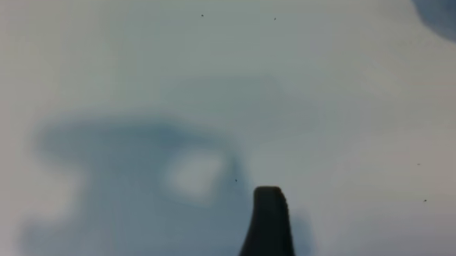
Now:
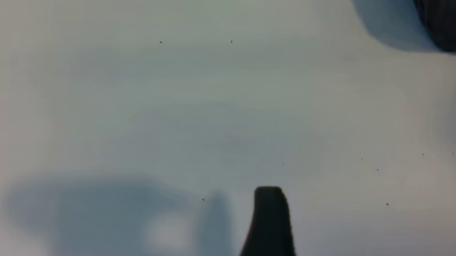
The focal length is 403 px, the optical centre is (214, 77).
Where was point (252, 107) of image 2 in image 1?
[282, 105]
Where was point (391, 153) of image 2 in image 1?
[423, 166]
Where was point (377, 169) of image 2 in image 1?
[407, 182]
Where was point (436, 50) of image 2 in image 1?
out of view
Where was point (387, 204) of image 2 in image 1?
[414, 218]
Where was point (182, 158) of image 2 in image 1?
[207, 152]
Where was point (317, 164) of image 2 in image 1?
[344, 170]
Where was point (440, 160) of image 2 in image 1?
out of view
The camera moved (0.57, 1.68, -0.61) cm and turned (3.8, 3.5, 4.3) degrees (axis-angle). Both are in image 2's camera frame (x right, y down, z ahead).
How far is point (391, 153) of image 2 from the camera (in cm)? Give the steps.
Same point in image 1: (423, 166)
Lens distortion: small
With the camera's turn undone = (423, 166) rotated by (-3.8, -3.5, -4.3) degrees = (403, 176)
Disparity in y = 176 - 153 = 23 px
Pixels from centre = 176 - 77 = 99 px
Depth = (focal length * move down - pixels from centre * move ahead) / disparity = (403 * 1.68 - 99 * (-0.61)) / 23 = (677.04 - (-60.39)) / 23 = 737.43 / 23 = 32.1 cm
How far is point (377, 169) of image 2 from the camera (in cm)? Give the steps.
Same point in image 1: (407, 182)
Lens distortion: small
With the camera's turn undone = (407, 182) rotated by (-3.8, -3.5, -4.3) degrees = (389, 194)
Disparity in y = 194 - 169 = 25 px
Pixels from centre = 194 - 77 = 117 px
Depth = (focal length * move down - pixels from centre * move ahead) / disparity = (403 * 1.68 - 117 * (-0.61)) / 25 = (677.04 - (-71.37)) / 25 = 748.41 / 25 = 29.9 cm
